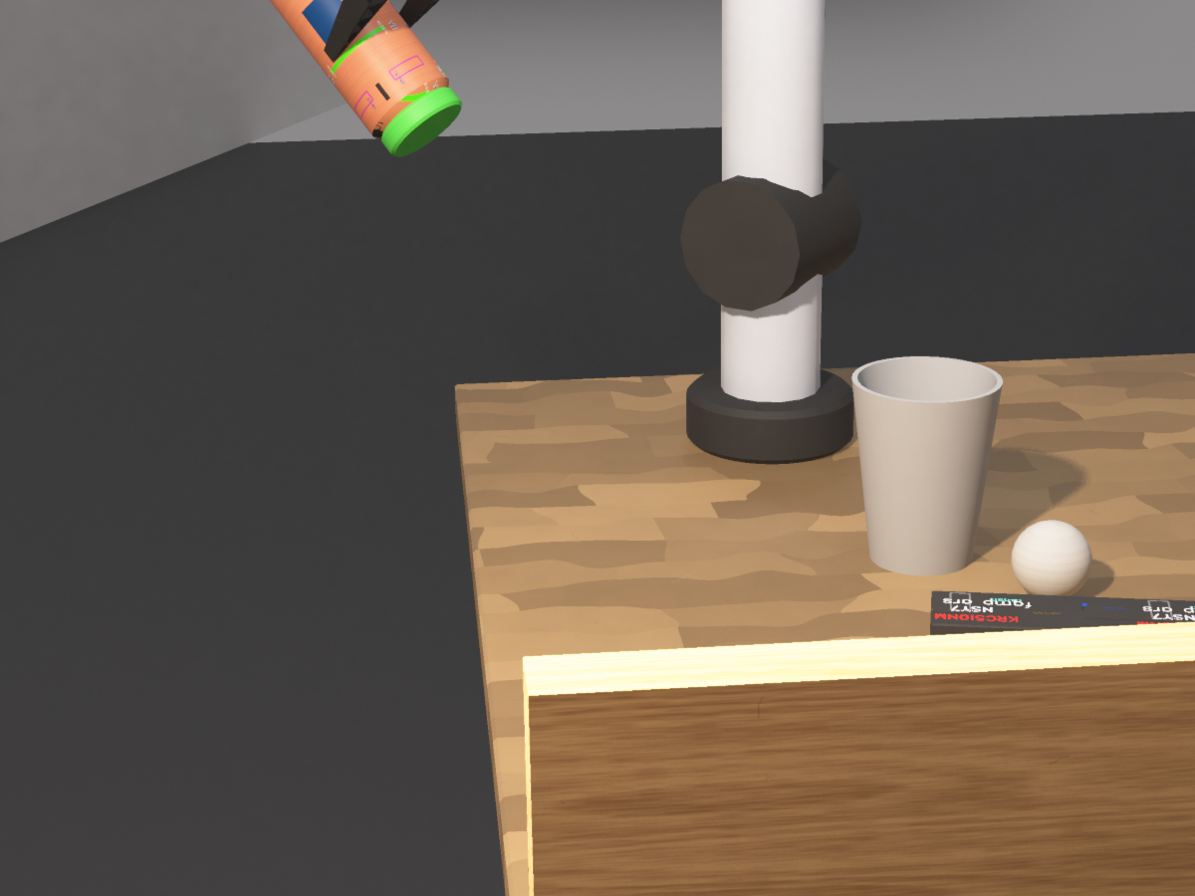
Q1. i need the depth for the jar located at <379, 74>
[m]
A1. 1.53 meters

Q2. From this vantage point, how far off is the ball located at <1052, 559>? [m]
A2. 1.21 meters

Q3. Compare the depth of the spot at <999, 463> and the cup located at <924, 459>; which is closer to the camera?
A3. the cup located at <924, 459>

Q4. Estimate depth: the spot at <908, 174>. [m]
A4. 5.09 meters

